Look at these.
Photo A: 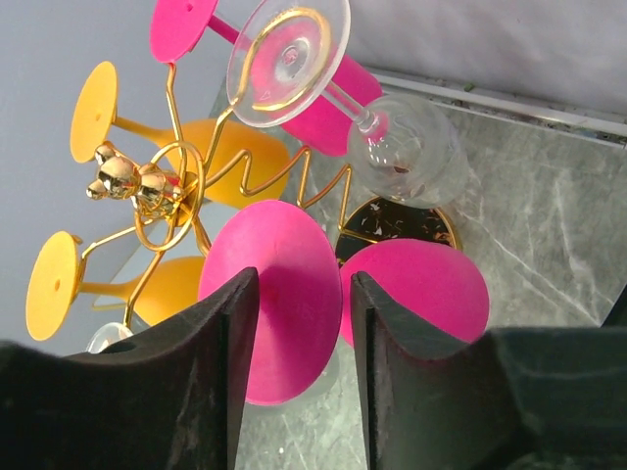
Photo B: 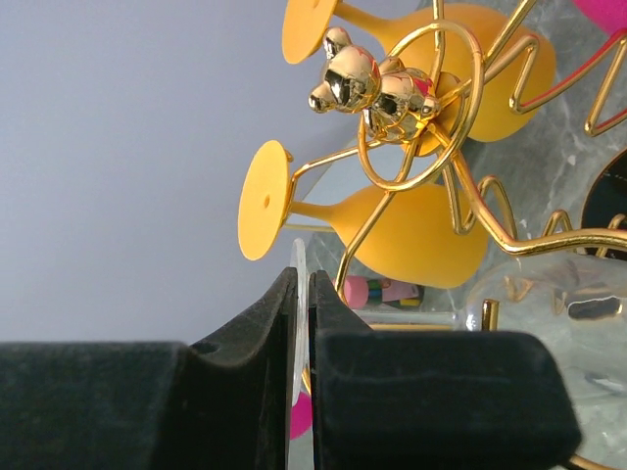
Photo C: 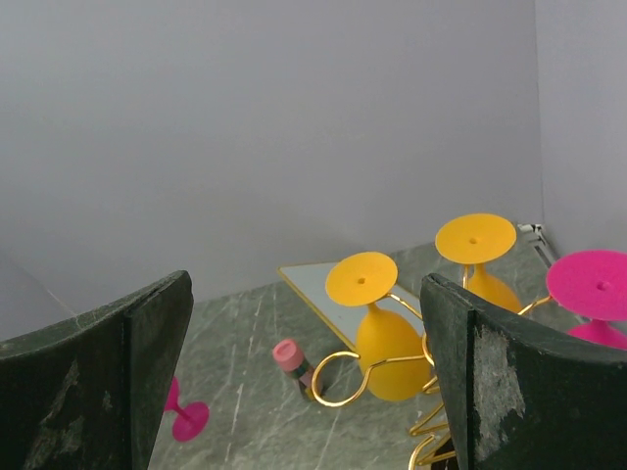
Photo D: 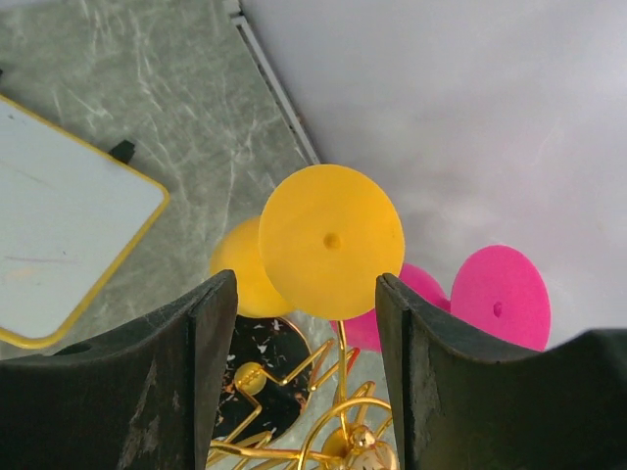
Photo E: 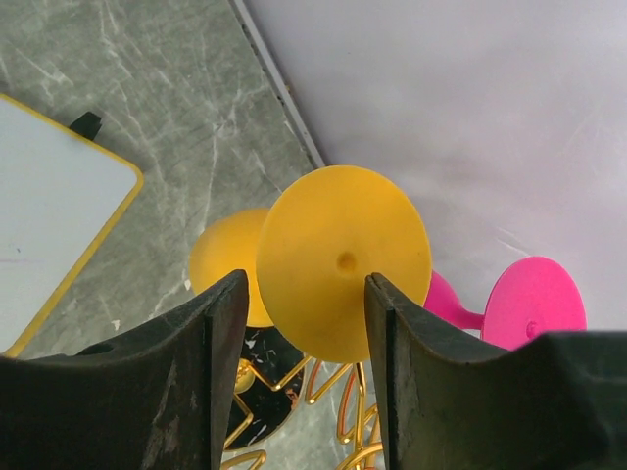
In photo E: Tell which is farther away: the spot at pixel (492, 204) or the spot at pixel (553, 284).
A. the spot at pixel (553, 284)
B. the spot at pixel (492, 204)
B.
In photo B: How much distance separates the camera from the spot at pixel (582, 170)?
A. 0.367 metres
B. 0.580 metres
A.
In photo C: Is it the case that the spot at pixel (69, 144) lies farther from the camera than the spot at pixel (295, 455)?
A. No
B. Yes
B.
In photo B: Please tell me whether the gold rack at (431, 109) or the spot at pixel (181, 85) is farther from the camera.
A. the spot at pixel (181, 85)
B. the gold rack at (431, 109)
A.
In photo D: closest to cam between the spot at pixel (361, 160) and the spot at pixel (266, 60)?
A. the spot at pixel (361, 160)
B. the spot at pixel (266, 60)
A.
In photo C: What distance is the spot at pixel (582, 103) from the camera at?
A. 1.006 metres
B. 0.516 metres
B.
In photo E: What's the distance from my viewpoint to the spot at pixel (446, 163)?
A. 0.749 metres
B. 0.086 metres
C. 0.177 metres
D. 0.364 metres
D.
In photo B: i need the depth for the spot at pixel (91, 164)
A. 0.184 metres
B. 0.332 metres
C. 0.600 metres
C.
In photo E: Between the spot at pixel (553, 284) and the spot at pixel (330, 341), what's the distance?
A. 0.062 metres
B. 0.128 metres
B.
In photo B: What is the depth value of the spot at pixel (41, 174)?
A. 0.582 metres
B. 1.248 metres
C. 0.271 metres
A.
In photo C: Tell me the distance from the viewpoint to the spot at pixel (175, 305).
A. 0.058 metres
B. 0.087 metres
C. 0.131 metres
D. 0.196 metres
C.
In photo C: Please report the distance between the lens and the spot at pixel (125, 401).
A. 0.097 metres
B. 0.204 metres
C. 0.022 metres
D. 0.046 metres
A.
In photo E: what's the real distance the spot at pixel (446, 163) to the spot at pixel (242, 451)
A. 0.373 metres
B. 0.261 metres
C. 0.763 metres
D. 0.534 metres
A.
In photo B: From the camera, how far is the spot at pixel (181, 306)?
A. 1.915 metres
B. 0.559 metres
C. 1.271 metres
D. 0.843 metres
D.
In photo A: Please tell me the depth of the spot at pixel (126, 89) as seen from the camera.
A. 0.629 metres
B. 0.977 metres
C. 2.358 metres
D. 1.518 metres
A.
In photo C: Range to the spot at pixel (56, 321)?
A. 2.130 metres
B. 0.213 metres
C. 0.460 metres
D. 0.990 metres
D.
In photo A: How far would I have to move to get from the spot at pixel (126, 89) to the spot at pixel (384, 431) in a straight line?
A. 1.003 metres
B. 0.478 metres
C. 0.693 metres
C.
